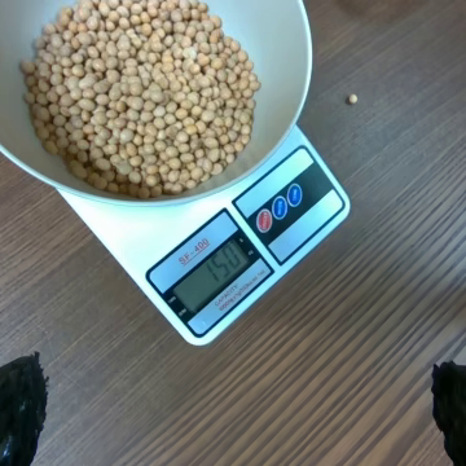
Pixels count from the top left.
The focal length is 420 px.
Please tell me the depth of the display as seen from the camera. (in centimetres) 27.6 centimeters
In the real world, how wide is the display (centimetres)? 2.0 centimeters
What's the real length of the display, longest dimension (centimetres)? 5.0 centimeters
